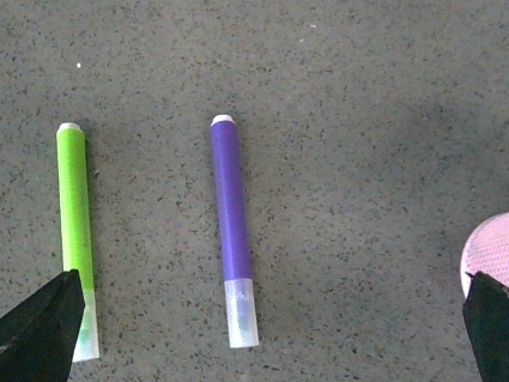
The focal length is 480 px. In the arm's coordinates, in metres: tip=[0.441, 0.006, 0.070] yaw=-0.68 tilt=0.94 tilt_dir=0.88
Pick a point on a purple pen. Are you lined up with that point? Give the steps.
Purple pen: at (236, 262)
Spot straight below the gripper: (234, 358)
Offset right in the picture ≈ 0.000 m
Offset up in the picture ≈ 0.048 m
Picture right, in the arm's axes = (cos(yaw), sin(yaw)) = (cos(-0.68), sin(-0.68)) = (0.778, -0.629)
Picture up, in the arm's axes = (-sin(yaw), cos(yaw)) = (0.629, 0.778)
Move = offset right × picture right + offset up × picture up = 0.000 × (0.778, -0.629) + 0.048 × (0.629, 0.778) = (0.030, 0.037) m
Target = tip + move = (0.441, 0.006) + (0.030, 0.037) = (0.471, 0.043) m
Distance to move = √(0.030² + 0.037²) = 0.048 m
Lined up (within 0.02 m)? 0.048 ≥ 0.02, so no
